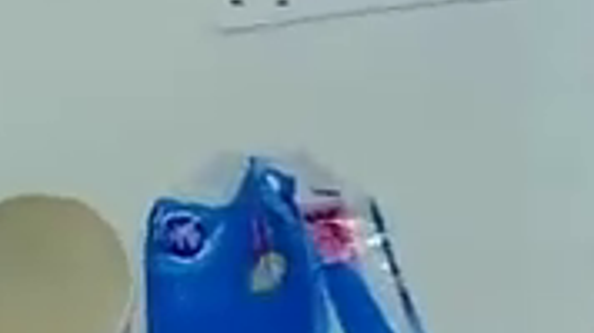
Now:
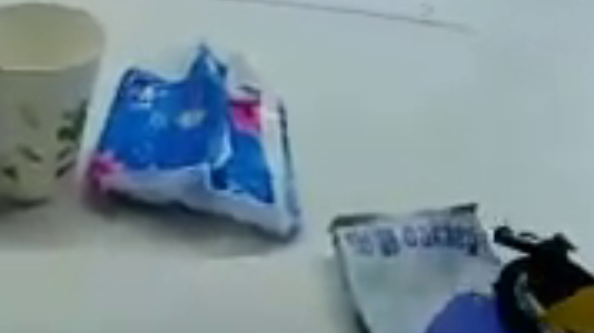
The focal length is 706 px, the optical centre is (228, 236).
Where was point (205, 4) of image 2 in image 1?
[223, 47]
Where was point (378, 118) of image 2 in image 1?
[484, 174]
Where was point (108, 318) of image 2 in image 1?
out of view
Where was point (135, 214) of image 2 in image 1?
out of view
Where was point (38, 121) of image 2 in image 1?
out of view
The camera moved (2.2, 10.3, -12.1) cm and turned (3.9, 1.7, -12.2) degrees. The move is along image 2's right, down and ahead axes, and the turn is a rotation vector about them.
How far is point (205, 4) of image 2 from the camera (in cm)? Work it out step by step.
Match in image 1: (223, 47)
Lens distortion: too large to triangulate
Depth ≈ 56.7 cm
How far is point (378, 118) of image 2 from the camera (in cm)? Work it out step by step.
Match in image 1: (484, 174)
Lens distortion: too large to triangulate
Depth ≈ 48.3 cm
